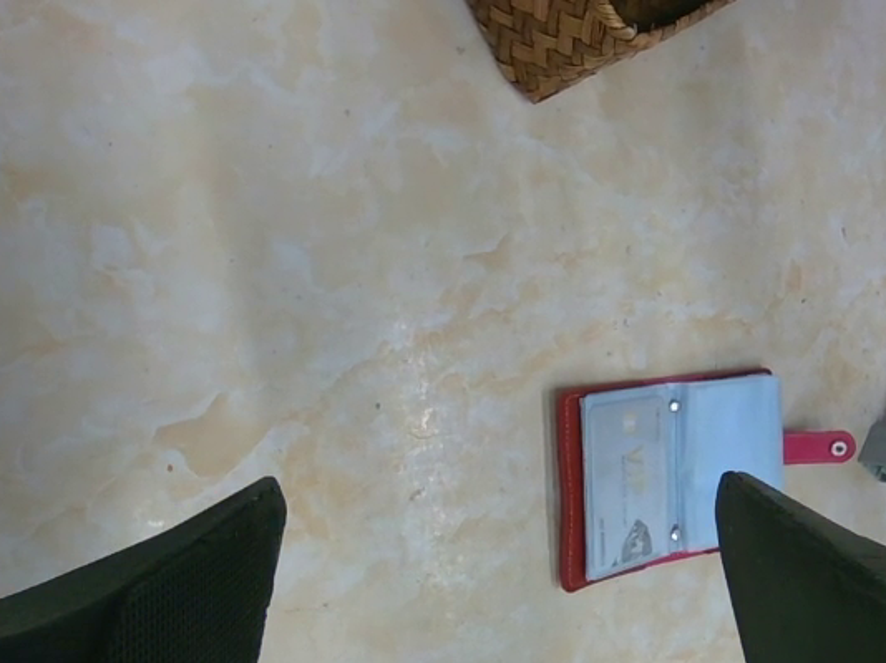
Estimate how much forward motion is left before the fingertips come level with the white credit card @ [626, 421].
1: 0.09 m
2: 0.15 m
3: 0.42 m
4: 0.25 m
Answer:
2
Which way is the white credit card @ [626, 421], left or right of the gripper jaws?
1: right
2: left
Answer:
1
